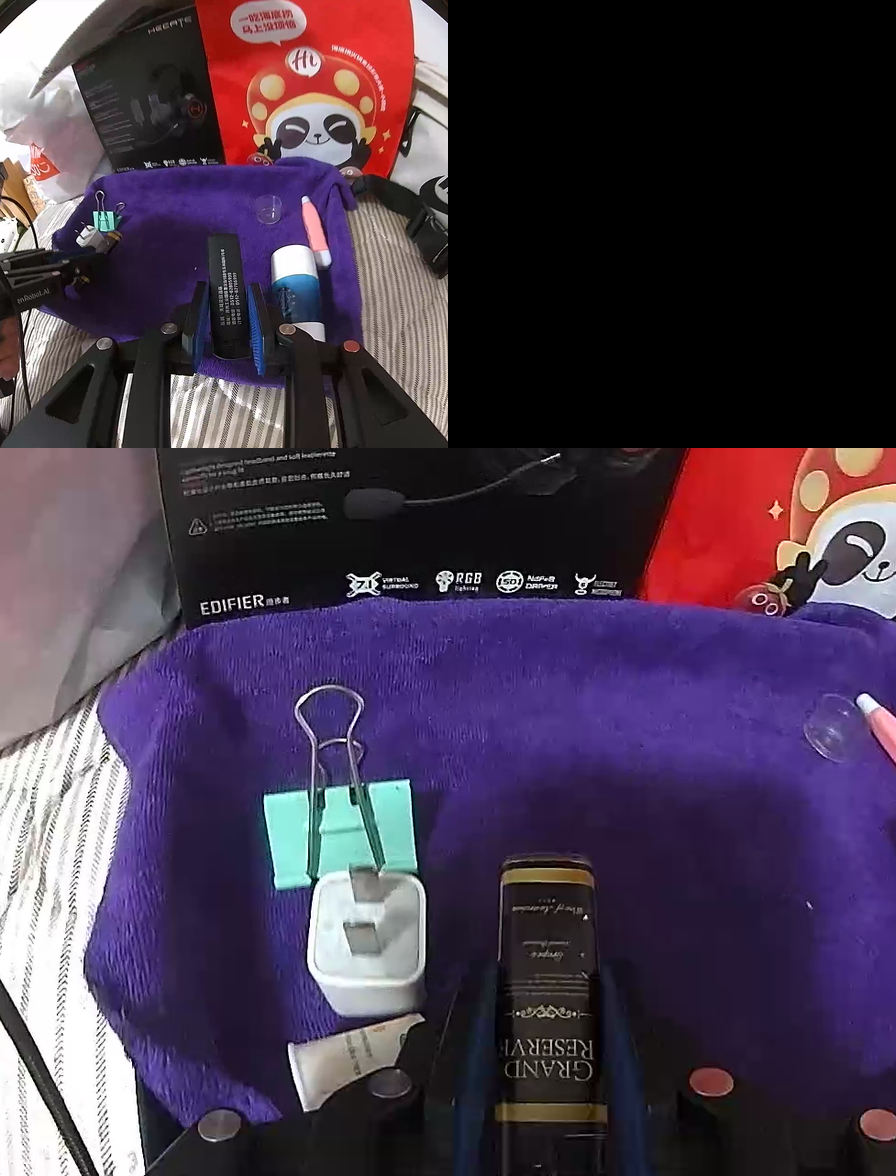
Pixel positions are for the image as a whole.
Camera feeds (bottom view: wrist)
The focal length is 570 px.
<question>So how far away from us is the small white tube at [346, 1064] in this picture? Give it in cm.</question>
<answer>10.5</answer>
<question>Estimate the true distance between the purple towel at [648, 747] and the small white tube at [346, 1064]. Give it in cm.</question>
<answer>15.0</answer>
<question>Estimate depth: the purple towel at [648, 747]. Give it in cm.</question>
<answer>19.4</answer>
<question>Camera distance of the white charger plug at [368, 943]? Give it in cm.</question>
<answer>11.9</answer>
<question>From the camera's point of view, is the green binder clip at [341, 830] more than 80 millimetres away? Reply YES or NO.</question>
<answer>YES</answer>
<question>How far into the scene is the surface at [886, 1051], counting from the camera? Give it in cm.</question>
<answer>12.7</answer>
